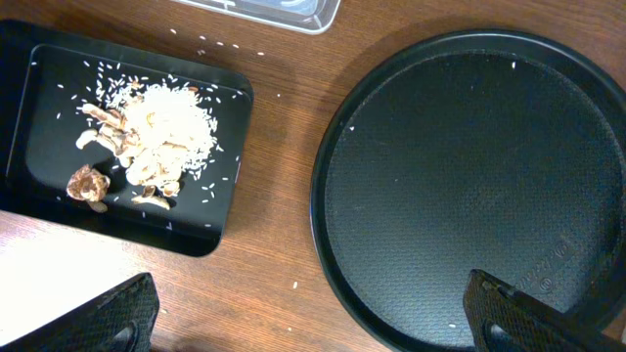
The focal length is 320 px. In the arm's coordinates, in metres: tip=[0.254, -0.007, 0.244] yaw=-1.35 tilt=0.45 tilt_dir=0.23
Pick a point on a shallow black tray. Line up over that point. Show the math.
Shallow black tray: pixel (44, 54)
Where the gripper would land: (313, 207)
Gap right in the image ≈ -0.298 m
Gap up in the image ≈ 0.164 m
Image right, in the arm's axes = (cos(yaw), sin(yaw)) = (cos(-1.35), sin(-1.35)) = (0.219, -0.976)
Image up, in the arm's axes = (-sin(yaw), cos(yaw)) = (0.976, 0.219)
Move = gap right · image right + gap up · image up = -0.298 · (0.219, -0.976) + 0.164 · (0.976, 0.219) = (0.095, 0.327) m
Target = tip + move = (0.254, -0.007) + (0.095, 0.327) = (0.349, 0.320) m
Distance to move = √(0.095² + 0.327²) = 0.341 m
Lined up already (within 0.02 m)? 0.341 ≥ 0.02, so no
